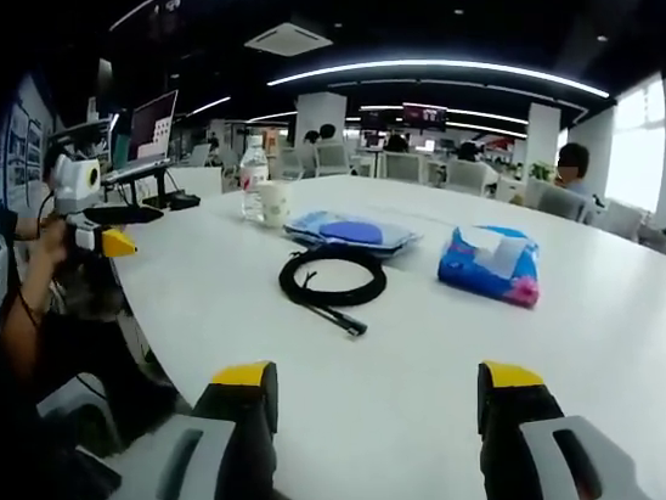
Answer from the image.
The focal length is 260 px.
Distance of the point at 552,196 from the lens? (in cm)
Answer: 128.3
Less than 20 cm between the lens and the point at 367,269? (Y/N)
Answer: N
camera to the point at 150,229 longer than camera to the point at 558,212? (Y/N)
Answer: N
